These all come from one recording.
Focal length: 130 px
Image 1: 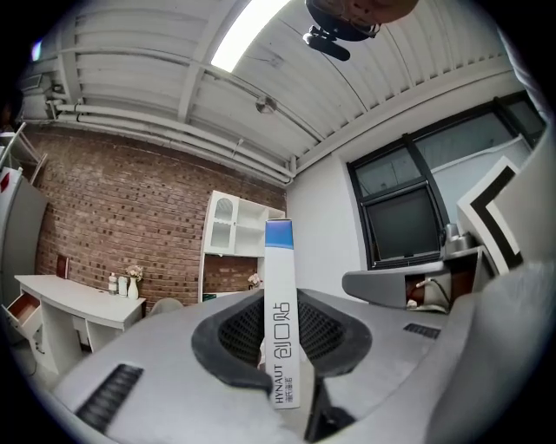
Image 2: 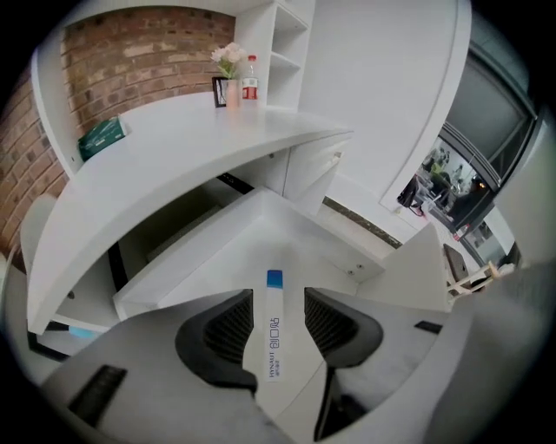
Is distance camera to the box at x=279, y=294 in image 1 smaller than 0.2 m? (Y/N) Y
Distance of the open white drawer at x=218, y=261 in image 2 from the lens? ~0.25 m
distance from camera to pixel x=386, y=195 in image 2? ~0.89 m
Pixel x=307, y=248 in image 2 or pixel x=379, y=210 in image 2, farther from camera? pixel x=379, y=210 in image 2
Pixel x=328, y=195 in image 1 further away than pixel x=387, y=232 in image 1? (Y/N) Y
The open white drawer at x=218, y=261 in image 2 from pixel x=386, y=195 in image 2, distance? ~1.23 m
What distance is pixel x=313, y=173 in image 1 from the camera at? ~2.11 m
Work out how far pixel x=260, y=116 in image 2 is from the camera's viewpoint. ~0.29 m
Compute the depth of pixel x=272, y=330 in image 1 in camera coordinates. ~0.07 m
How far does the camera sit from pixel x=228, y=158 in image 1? ~1.75 m
